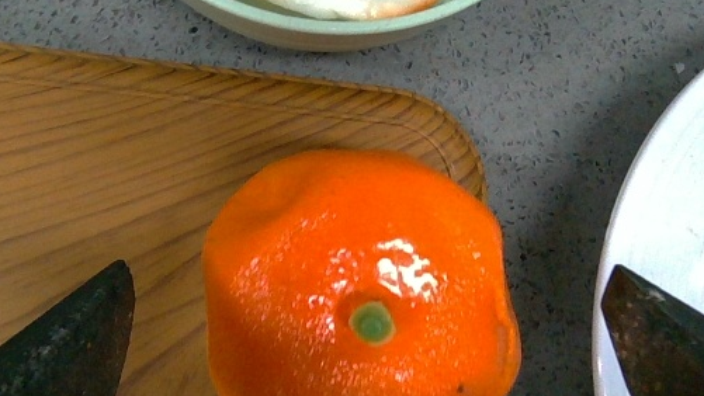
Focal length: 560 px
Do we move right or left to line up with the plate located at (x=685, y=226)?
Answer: Right
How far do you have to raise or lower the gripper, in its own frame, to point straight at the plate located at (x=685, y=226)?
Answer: 2.3cm down
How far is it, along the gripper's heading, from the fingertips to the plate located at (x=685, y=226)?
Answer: 5.1cm
